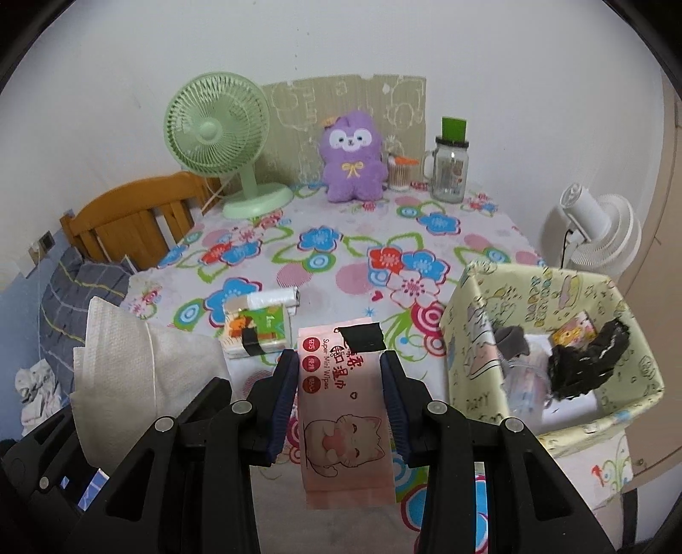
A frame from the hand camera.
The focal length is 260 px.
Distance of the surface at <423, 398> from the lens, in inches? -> 3.3 inches
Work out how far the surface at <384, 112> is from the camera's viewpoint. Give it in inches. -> 20.3 inches
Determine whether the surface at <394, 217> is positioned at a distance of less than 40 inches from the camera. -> Yes
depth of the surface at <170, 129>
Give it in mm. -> 354 millimetres
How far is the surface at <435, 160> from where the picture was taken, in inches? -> 18.7 inches
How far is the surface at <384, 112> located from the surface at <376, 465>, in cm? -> 66.3 centimetres
